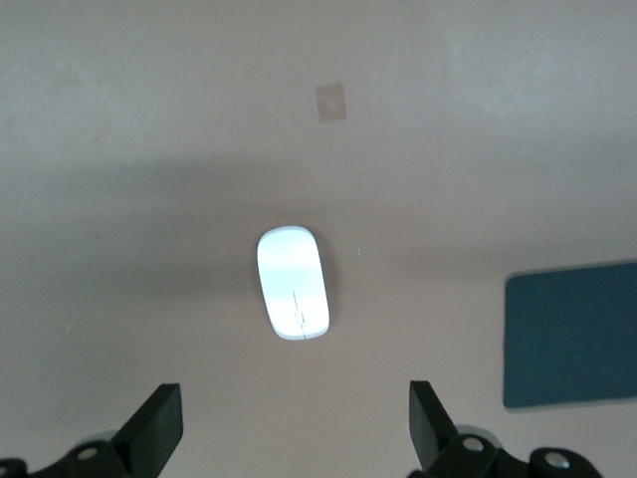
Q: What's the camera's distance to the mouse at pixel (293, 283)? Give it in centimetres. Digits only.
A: 36.1
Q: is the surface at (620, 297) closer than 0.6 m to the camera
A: yes
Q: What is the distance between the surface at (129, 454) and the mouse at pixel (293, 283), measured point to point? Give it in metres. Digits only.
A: 0.252
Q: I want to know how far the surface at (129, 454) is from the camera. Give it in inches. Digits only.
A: 4.4
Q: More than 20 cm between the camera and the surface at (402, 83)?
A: yes
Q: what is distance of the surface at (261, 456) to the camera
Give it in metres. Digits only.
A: 0.444
